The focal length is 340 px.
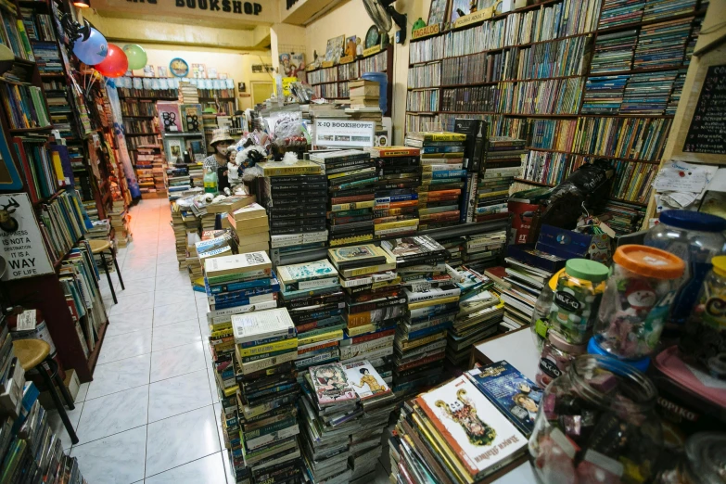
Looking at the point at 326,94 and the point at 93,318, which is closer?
the point at 93,318

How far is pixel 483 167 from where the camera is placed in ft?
7.00

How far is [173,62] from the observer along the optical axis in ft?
26.8

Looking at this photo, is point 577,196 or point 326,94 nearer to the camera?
point 577,196

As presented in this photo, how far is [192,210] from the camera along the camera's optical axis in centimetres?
390

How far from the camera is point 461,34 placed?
12.0 feet

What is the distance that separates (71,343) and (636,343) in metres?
3.10

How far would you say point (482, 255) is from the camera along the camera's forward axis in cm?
240

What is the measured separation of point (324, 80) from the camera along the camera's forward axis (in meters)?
6.45

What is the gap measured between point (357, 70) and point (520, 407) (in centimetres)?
563

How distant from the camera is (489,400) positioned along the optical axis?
1.09 m

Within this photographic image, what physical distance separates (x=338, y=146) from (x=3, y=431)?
181cm

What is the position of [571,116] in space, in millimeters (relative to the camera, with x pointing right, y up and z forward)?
(1731, 1043, 2826)

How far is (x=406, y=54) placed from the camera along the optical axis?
4.56 meters

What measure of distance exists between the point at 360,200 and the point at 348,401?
1.00 m

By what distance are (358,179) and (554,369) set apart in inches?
48.9

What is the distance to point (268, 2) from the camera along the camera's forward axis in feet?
22.3

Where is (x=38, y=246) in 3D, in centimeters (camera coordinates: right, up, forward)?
(-197, -3, 207)

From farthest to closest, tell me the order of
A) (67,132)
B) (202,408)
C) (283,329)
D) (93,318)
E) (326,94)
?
(326,94) > (67,132) > (93,318) > (202,408) > (283,329)

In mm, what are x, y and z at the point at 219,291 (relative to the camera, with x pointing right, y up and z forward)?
(-652, -225, 1545)

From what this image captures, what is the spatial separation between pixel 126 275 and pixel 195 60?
6.66 meters

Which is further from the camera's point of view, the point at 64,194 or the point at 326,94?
the point at 326,94

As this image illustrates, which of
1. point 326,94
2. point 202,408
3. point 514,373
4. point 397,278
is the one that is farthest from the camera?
point 326,94
